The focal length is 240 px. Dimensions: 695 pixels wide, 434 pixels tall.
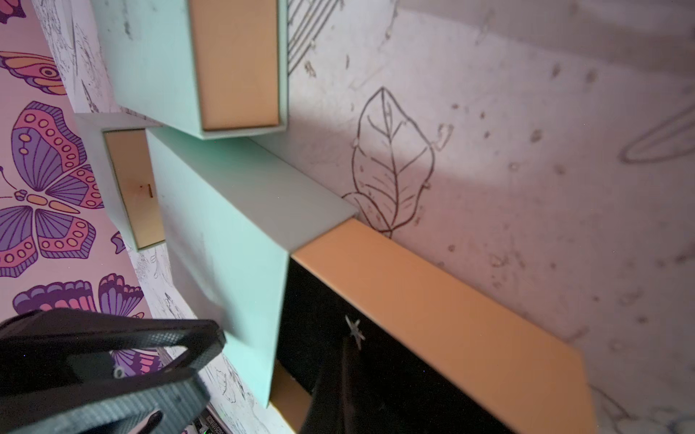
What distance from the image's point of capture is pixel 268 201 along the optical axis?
0.08 meters

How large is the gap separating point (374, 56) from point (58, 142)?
64.8 cm

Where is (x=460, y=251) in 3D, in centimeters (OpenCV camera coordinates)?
(3.6, 1.1, 7.3)

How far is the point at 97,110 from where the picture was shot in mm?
300

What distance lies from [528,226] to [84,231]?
2.258ft

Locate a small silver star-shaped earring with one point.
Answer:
[355, 330]

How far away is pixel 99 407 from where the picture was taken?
0.08 meters

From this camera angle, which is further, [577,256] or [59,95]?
[59,95]

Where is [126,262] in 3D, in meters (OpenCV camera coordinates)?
(-0.464, 0.100, 0.526)

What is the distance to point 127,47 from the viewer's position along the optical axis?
96 mm

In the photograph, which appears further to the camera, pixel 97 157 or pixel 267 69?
pixel 97 157

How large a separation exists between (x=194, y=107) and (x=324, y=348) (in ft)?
0.29

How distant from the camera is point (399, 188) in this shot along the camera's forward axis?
3.14 inches

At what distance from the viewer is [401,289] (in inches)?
2.56

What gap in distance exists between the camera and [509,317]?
65 mm

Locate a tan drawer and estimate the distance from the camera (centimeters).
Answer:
(433,301), 6.4 centimeters

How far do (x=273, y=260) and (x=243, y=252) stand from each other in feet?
0.05

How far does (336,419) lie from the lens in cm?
6.0

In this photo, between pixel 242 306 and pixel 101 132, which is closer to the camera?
pixel 242 306
